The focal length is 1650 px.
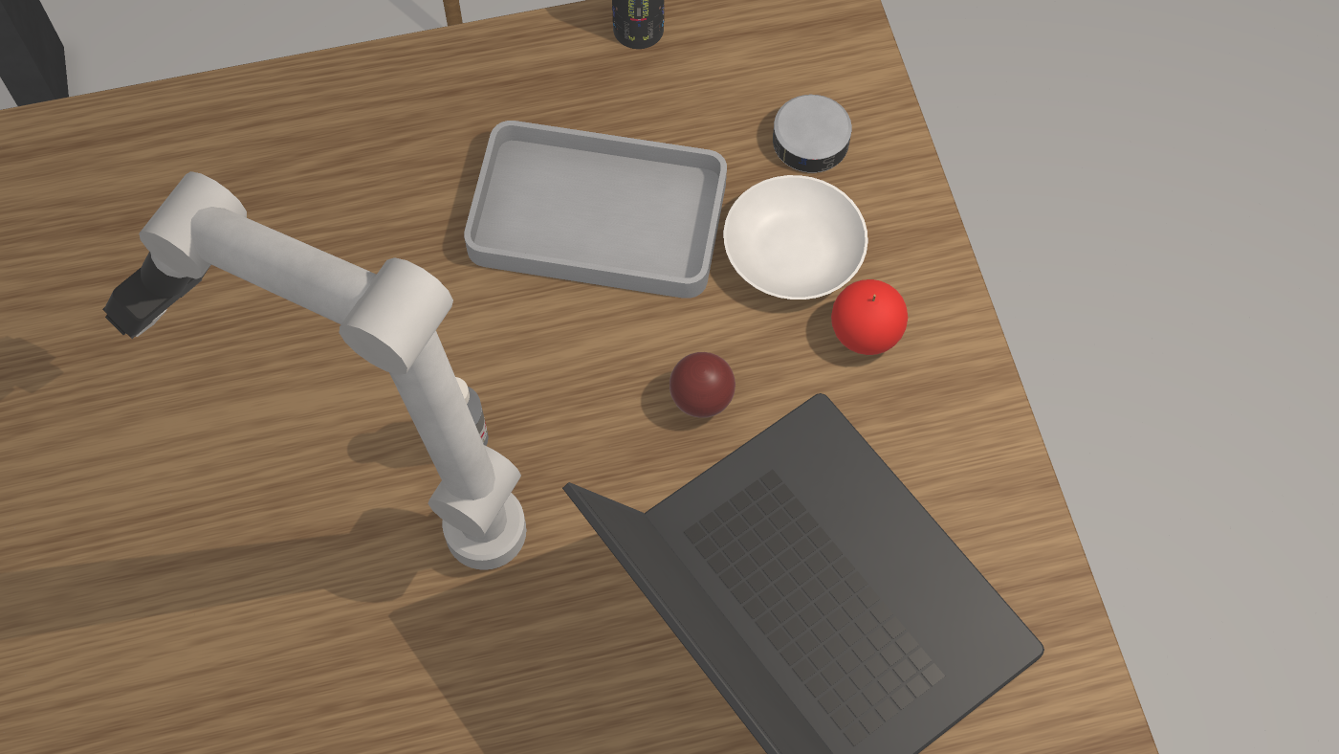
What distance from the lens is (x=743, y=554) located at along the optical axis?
1.612m

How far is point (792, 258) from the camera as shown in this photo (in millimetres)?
1768

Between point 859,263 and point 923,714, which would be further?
point 859,263

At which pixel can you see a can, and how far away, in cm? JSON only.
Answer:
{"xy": [811, 133], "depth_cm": 180.1}

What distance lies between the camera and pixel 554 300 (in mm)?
1748

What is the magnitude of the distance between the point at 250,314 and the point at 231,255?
0.425 m

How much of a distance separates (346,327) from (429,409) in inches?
5.26

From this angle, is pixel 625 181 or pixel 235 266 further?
pixel 625 181

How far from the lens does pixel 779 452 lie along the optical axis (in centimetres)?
166.1

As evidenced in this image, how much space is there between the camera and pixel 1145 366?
2.779 metres

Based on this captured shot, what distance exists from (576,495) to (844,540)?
1.049 ft

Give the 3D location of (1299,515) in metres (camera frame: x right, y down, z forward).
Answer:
(1.014, 0.223, 2.664)

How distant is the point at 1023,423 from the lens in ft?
5.542

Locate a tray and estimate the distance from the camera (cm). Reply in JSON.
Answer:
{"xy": [597, 209], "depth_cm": 179.5}

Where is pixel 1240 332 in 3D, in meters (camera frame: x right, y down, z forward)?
(0.970, -0.076, 2.809)

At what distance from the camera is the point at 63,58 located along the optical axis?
302.6cm

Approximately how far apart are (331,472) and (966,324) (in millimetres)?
673

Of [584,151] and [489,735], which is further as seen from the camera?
[584,151]

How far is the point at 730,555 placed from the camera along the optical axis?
5.286 feet
